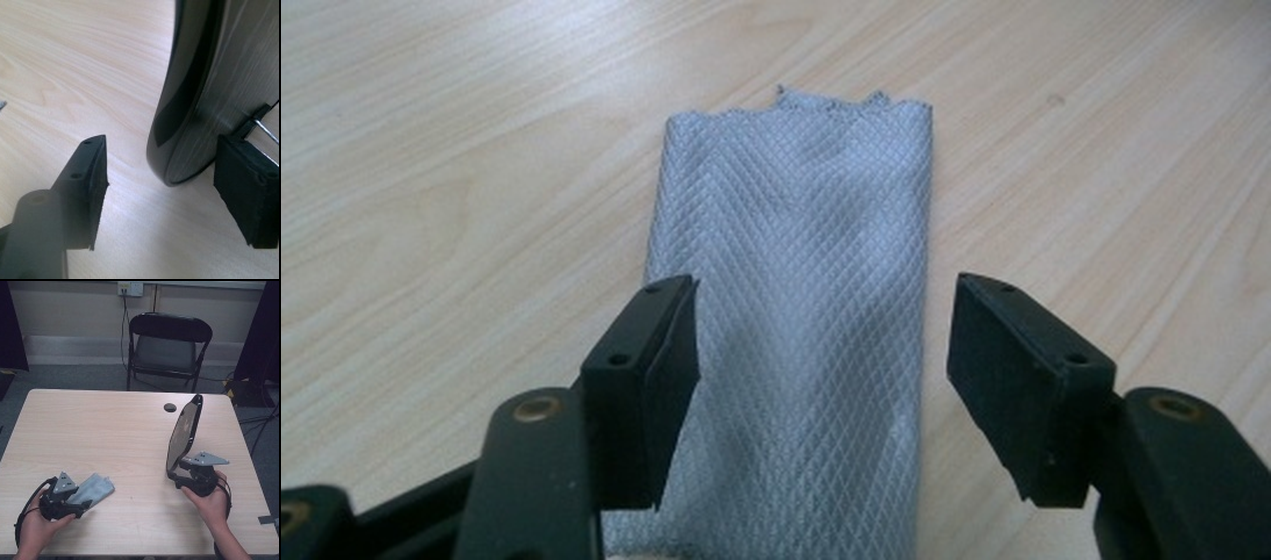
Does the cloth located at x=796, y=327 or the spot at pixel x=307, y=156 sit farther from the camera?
the spot at pixel x=307, y=156
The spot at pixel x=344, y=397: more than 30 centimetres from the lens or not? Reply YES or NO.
NO
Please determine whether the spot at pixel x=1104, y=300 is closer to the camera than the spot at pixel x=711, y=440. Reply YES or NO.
NO
